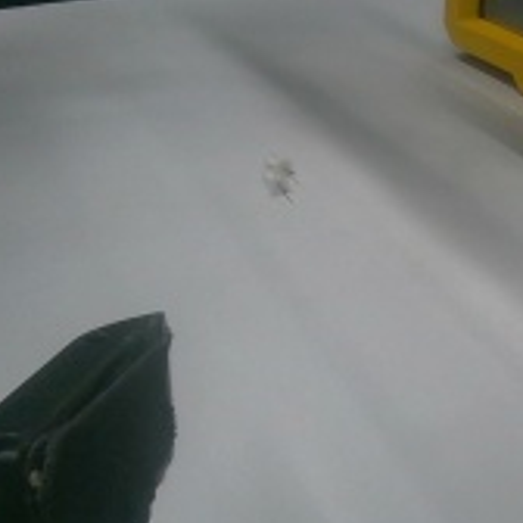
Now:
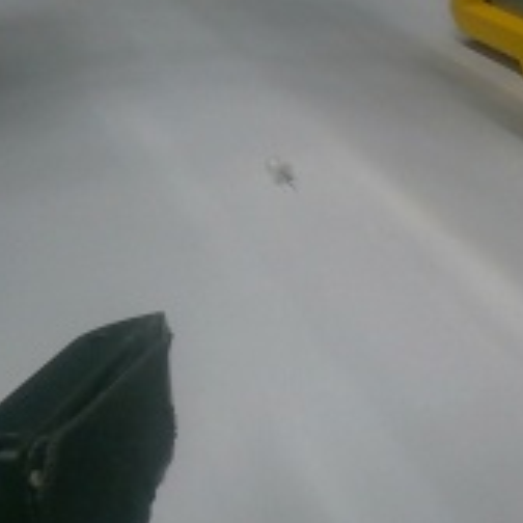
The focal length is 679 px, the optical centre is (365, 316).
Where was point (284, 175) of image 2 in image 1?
[280, 187]
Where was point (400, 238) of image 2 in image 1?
[395, 247]
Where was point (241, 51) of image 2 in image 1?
[239, 65]
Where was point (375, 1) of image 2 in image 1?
[371, 17]
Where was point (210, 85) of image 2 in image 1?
[208, 98]
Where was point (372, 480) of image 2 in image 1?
[368, 484]
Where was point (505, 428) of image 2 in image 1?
[500, 432]
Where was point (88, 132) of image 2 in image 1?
[88, 144]
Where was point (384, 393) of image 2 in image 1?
[380, 399]
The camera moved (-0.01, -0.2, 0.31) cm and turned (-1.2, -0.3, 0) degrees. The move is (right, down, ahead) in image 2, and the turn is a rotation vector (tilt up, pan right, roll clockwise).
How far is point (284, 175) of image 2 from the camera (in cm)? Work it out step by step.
Same point in image 1: (280, 187)
Lens distortion: small
Without the rotation = (280, 187) rotated by (1.2, 0.3, 0) degrees = (283, 172)
Parallax in y = 172 - 175 = -3 px, too small to triangulate
Depth ~ 30.0 cm
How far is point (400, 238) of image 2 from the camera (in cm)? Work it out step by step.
Same point in image 1: (395, 247)
Lens distortion: small
Without the rotation = (395, 247) rotated by (1.2, 0.3, 0) degrees = (399, 233)
Parallax in y = 233 - 238 = -5 px, too small to triangulate
Depth ~ 26.1 cm
